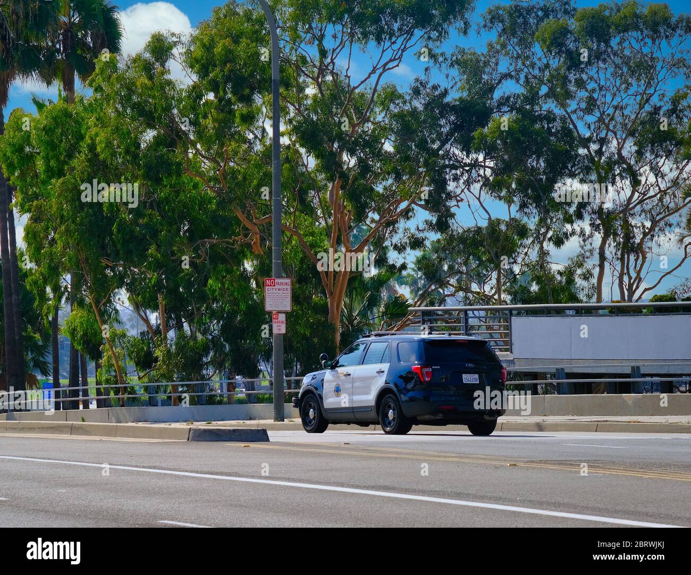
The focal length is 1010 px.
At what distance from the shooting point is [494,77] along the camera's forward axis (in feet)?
149

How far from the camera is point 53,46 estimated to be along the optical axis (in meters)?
41.5

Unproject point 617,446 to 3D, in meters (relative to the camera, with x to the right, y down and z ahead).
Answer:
(3.87, 2.26, 14.30)

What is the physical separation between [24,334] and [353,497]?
4644cm

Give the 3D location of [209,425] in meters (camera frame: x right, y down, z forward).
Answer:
(-3.23, 3.28, 23.95)

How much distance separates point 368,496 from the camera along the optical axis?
877 cm

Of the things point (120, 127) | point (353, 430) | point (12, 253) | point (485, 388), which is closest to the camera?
point (485, 388)

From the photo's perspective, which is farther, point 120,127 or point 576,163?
point 576,163

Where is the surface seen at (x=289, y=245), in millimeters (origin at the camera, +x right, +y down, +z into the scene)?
(-2319, -1742, 42062)

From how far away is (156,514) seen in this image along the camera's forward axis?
25.5 ft

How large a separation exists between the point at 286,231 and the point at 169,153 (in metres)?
7.55

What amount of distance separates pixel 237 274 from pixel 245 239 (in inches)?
72.9

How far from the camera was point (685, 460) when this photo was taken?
39.3 ft

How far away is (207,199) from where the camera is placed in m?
37.6

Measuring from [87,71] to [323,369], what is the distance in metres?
25.6

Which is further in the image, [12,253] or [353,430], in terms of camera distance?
[12,253]

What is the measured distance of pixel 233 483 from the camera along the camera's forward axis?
32.1ft

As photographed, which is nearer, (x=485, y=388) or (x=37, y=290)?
(x=485, y=388)

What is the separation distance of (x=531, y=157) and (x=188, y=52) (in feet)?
50.7

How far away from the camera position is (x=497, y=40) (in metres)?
46.6

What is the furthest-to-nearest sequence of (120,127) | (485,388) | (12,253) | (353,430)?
(12,253) → (120,127) → (353,430) → (485,388)

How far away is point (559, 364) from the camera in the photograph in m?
25.4

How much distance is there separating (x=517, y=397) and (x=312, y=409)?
4958 mm
